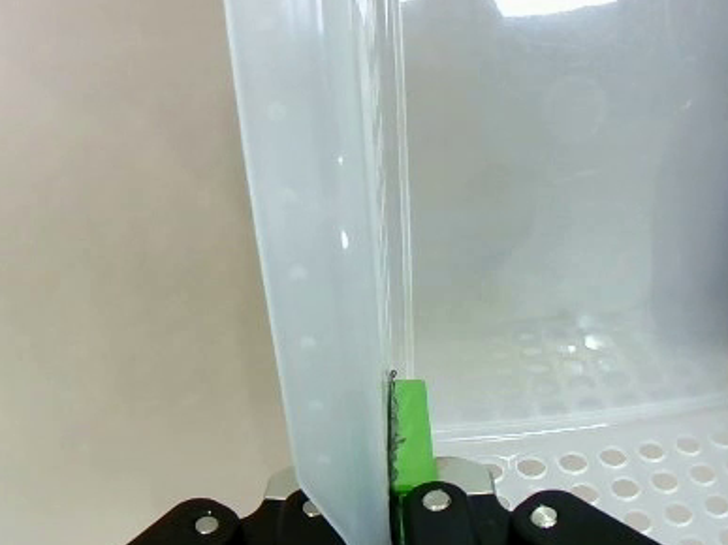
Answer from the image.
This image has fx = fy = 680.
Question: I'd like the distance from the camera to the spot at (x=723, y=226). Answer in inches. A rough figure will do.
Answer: 7 inches

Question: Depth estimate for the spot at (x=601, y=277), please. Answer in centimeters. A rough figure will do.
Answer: 19 centimeters

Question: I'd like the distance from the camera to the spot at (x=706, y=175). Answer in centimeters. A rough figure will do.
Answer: 17 centimeters

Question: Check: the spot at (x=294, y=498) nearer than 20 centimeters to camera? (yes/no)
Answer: yes

